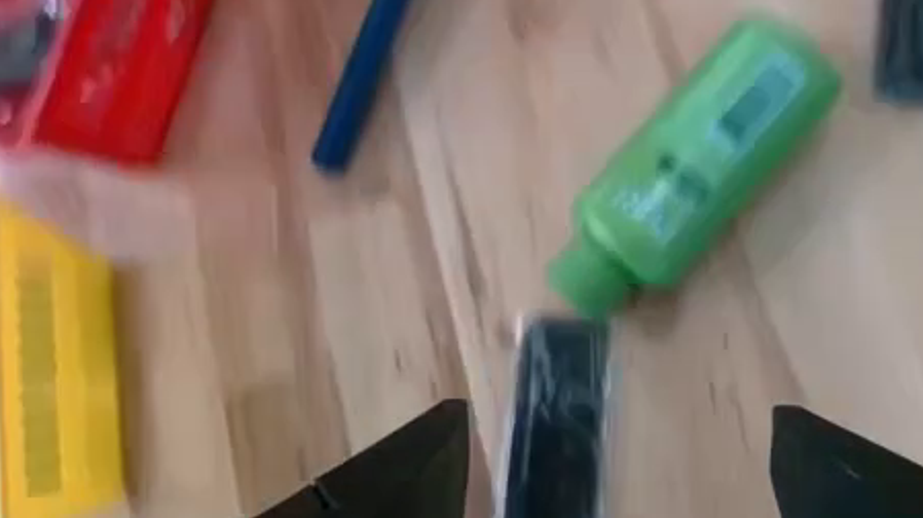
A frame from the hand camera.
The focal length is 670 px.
Right now, the green bottle at x=691, y=161 is 9.7 centimetres from the gripper tips.
Right now, the dark slim comb at x=558, y=492 is 9.2 centimetres from the gripper tips.
